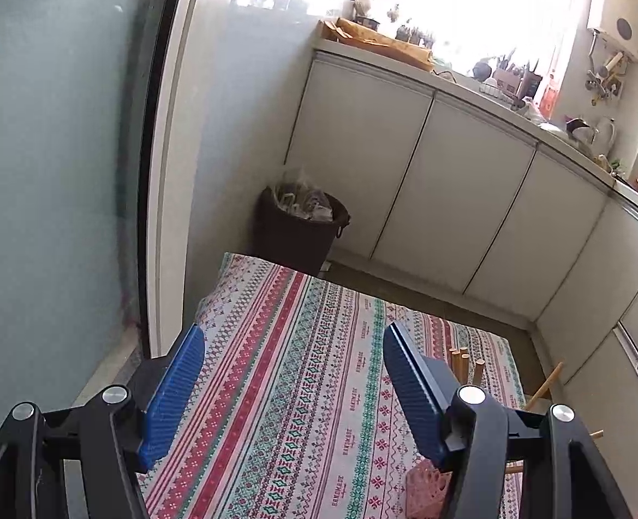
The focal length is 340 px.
Input: I'd like the distance from the camera to point [421, 152].
Output: 101.8 cm
Input: From where this photo was taken, how far away is point [507, 491]?
Output: 35.3 cm
Input: Distance of point [558, 141] from the lens?
Output: 88.6 cm
Input: Tell me the distance from the viewpoint to point [165, 101].
Output: 17.9 cm
Input: Which is further off, point [105, 197] or point [284, 465]?
Output: Point [284, 465]
Input: Depth of point [421, 190] from the viewer?
Output: 108.0 cm
